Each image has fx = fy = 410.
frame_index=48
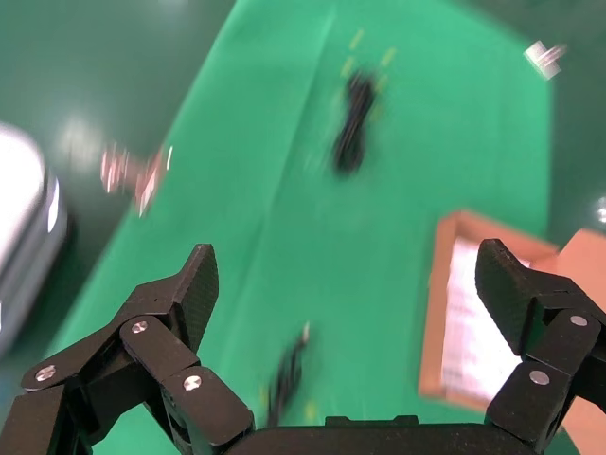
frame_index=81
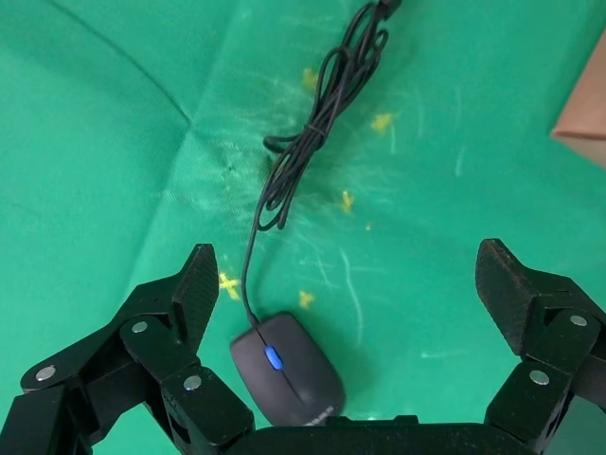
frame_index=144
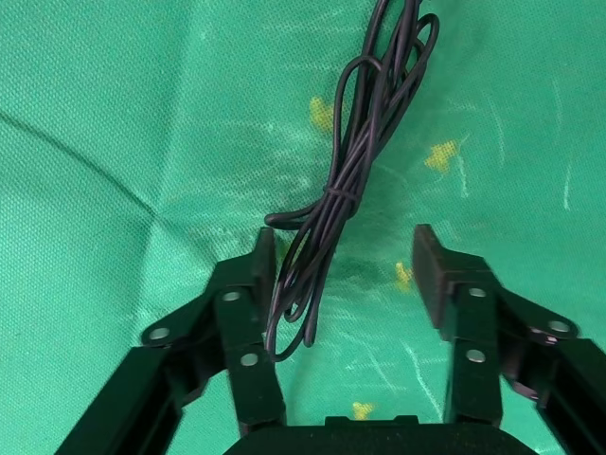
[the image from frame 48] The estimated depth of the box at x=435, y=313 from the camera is 52.7 cm.
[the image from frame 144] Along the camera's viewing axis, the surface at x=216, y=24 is 15.4 cm out.
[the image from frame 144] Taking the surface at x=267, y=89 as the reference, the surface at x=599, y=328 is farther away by 6.3 cm.
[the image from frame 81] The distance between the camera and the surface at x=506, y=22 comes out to 28.1 cm.
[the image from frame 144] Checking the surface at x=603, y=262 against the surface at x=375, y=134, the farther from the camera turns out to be the surface at x=603, y=262.
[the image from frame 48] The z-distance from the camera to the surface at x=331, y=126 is 56.5 cm.
